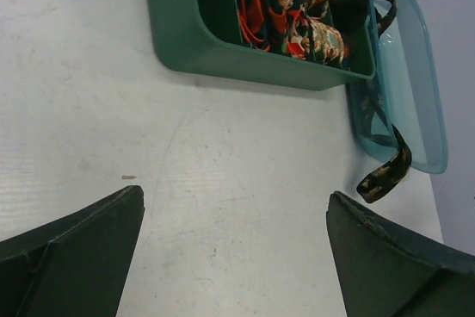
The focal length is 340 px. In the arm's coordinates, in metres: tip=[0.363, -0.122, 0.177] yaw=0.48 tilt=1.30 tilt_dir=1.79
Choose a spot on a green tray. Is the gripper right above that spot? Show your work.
Green tray: pixel (196, 33)
Going straight down, the gripper lands at: (99, 224)
Gap right in the picture: about 0.027 m
Gap up in the picture: about 0.147 m
Picture right, in the arm's axes = (cos(yaw), sin(yaw)) = (cos(0.48), sin(0.48)) = (0.887, 0.462)
Picture up, in the arm's axes = (-sin(yaw), cos(yaw)) = (-0.462, 0.887)
Move = gap right * picture right + gap up * picture up = 0.027 * (0.887, 0.462) + 0.147 * (-0.462, 0.887) = (-0.044, 0.143) m
New position = tip + move = (0.363, -0.122) + (-0.044, 0.143) = (0.319, 0.021) m
Distance to move = sqrt((-0.044)^2 + 0.143^2) = 0.150 m
Lined up (within 0.02 m)? 0.150 >= 0.02, so no
